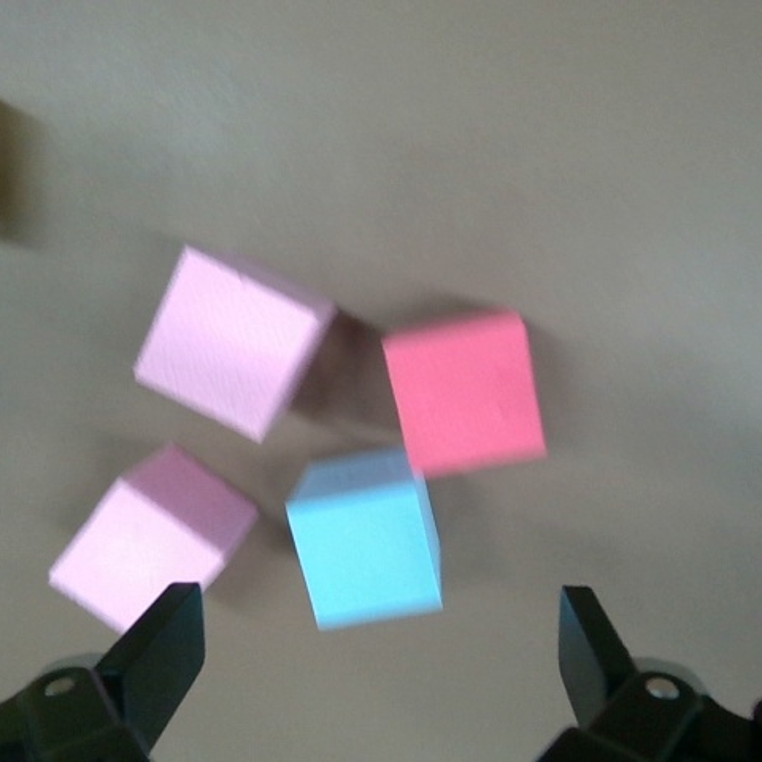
Q: Along the gripper frame's vertical axis, how far is the pinkish-red foam cube at 462,377 from where the gripper points (centimeters)? Use signs: + is down.
A: -5.8
Q: how far forward along the tool axis is the pinkish-red foam cube at 462,377 relative to the finger tips
Measure in centimeters.
A: 10.3
Q: How far are the tips of the gripper jaws from the pink block at 169,523 (centimeters)?
A: 15.6
